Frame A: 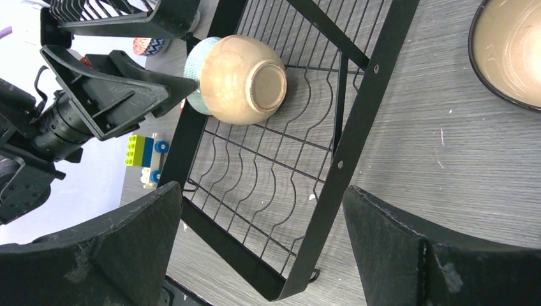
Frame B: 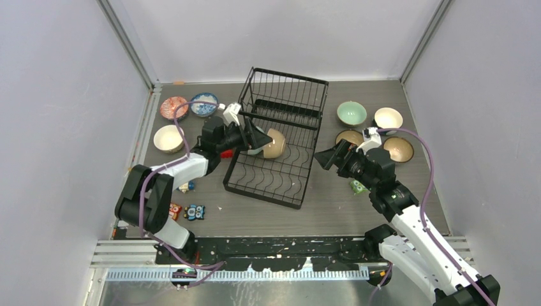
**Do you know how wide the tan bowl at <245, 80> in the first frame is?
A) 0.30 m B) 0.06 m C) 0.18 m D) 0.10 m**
D

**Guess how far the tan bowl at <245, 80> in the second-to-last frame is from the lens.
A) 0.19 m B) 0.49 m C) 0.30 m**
C

